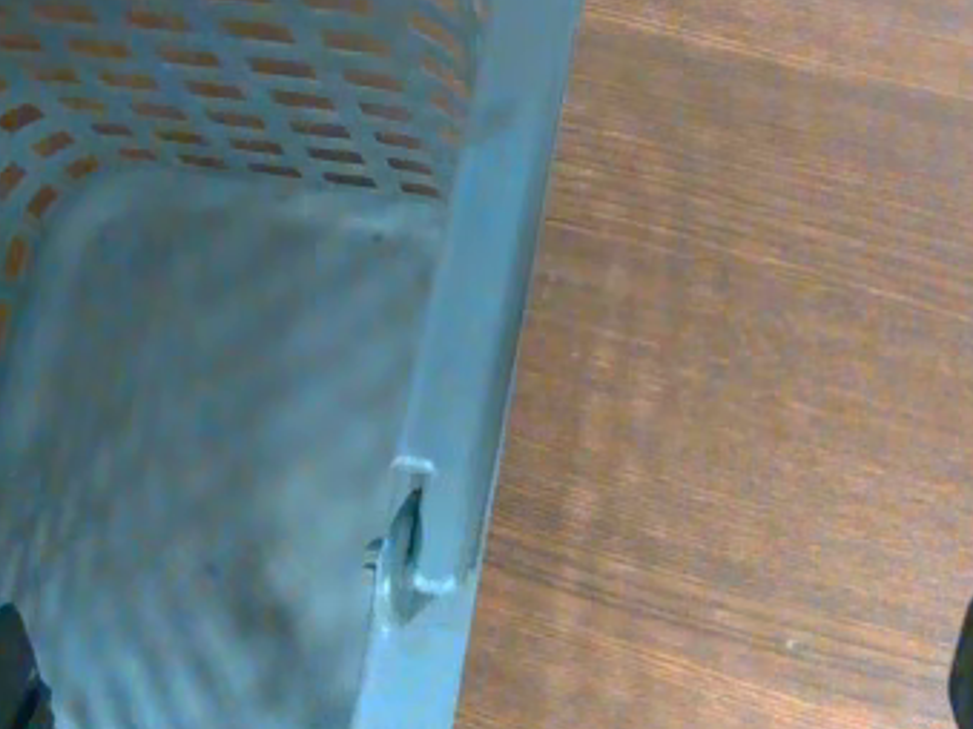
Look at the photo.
To line the gripper up with the grey plastic shopping basket at pixel (76, 81), it needs to move 16 cm left.
In the gripper's forward direction, the gap from the tips to the grey plastic shopping basket at pixel (76, 81) measures 29 cm.
